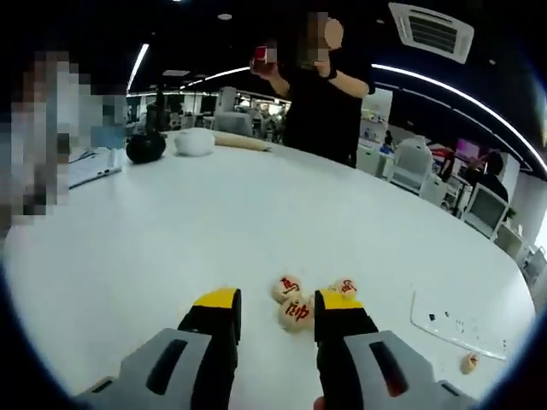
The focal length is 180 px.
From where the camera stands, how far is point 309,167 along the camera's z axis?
578mm

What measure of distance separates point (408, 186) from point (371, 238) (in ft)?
7.060

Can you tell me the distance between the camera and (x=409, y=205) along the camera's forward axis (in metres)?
0.431

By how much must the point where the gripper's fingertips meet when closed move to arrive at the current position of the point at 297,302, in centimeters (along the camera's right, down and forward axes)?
(0.6, 2.2, 0.3)

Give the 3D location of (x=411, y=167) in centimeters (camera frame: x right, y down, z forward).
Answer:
(164.5, -47.9, 172.6)

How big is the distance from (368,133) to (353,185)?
3357mm

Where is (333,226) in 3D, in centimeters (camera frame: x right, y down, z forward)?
(8.8, 3.1, 27.0)

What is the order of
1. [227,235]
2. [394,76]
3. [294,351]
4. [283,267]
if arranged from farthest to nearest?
1. [394,76]
2. [227,235]
3. [283,267]
4. [294,351]

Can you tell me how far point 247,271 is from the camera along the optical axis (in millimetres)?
170

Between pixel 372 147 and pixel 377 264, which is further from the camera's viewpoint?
pixel 372 147

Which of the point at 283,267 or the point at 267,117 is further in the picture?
the point at 267,117

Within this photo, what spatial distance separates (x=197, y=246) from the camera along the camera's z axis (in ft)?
0.616

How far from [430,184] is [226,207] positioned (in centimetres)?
265.6

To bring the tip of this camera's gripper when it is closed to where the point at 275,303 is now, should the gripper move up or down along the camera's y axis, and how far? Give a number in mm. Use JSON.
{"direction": "down", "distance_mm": 28}

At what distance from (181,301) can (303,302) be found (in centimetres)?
10.3

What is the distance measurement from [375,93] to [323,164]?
3.637 metres

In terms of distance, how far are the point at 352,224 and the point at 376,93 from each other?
13.152ft

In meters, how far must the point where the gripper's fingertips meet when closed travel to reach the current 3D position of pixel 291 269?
0.055

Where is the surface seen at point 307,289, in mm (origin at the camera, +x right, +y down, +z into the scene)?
(29, 79, 159)

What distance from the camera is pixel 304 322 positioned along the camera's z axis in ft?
0.385

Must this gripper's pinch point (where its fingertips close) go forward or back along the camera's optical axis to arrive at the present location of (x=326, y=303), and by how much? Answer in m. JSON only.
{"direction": "back", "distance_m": 0.042}

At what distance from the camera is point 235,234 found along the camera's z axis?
219 mm

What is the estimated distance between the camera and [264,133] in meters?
4.611

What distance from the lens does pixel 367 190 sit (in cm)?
46.2

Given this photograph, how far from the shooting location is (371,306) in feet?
0.467

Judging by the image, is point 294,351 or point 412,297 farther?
point 412,297

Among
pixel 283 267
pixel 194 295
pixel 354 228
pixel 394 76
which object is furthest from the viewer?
pixel 394 76
